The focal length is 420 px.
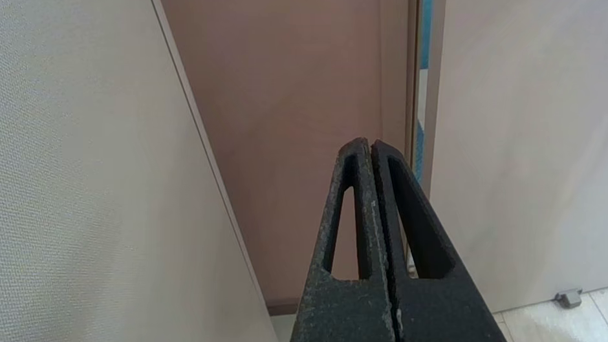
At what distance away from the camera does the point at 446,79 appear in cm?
48.6

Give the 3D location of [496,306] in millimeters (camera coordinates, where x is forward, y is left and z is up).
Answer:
(854, -398, -279)

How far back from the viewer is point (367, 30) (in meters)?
0.54

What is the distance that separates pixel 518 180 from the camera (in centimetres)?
60.4

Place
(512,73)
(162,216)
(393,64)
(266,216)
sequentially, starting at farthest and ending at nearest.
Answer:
(266,216) > (393,64) > (512,73) > (162,216)

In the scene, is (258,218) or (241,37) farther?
(258,218)

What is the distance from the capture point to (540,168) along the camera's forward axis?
23.27 inches

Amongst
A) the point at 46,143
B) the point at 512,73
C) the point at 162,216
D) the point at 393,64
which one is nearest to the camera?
the point at 46,143

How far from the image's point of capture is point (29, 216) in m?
0.22

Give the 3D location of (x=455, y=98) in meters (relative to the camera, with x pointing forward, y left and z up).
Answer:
(0.505, -0.184, 0.089)

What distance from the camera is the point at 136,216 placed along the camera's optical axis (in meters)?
0.33

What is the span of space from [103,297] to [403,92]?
1.506 feet

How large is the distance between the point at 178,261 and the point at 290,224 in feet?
1.30

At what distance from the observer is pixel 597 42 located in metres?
0.46

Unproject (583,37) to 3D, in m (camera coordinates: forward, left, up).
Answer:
(0.456, -0.315, 0.151)

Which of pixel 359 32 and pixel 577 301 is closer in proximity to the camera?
pixel 359 32

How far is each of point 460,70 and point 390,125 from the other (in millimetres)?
175

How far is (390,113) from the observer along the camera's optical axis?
62.5cm

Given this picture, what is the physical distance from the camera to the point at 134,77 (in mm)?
359

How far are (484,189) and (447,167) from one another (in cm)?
8.1

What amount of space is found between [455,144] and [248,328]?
1.322ft

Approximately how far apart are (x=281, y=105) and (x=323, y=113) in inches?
2.46

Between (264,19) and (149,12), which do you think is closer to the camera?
(149,12)
